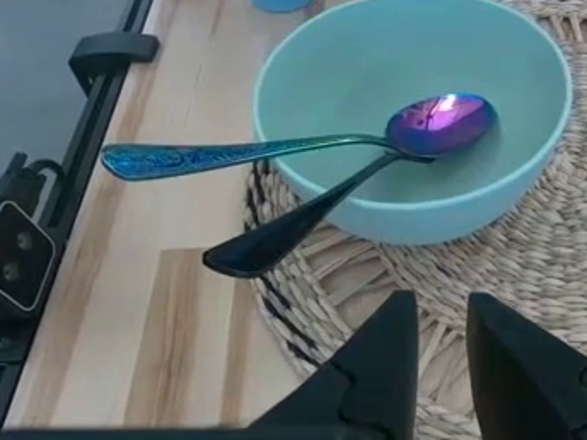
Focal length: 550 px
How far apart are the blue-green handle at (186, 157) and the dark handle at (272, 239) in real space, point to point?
about 6 centimetres

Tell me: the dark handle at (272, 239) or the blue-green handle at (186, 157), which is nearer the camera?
the dark handle

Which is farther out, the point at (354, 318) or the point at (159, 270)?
the point at (159, 270)

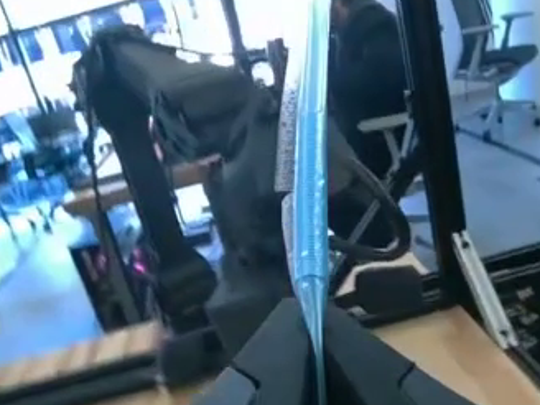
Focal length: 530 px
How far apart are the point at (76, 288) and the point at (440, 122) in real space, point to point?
about 310 centimetres

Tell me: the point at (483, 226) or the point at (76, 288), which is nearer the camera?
the point at (483, 226)

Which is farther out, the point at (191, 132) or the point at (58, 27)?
the point at (58, 27)

